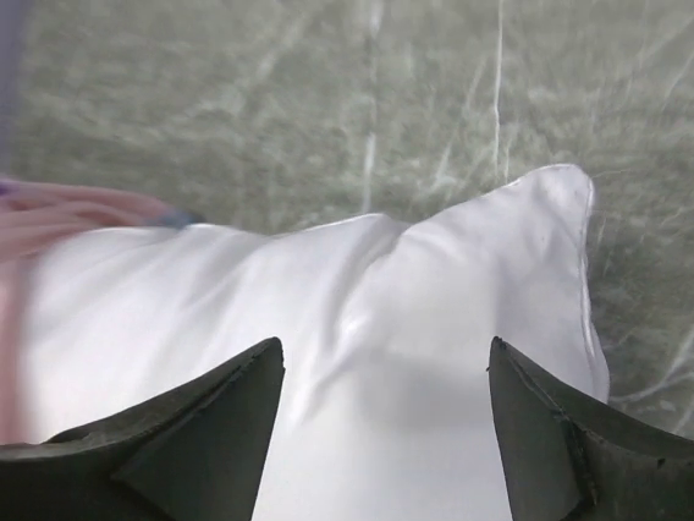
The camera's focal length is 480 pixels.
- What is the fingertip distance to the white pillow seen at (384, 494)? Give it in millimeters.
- 62 millimeters
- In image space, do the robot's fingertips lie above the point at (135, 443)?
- yes
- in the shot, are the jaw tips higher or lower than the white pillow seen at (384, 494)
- higher
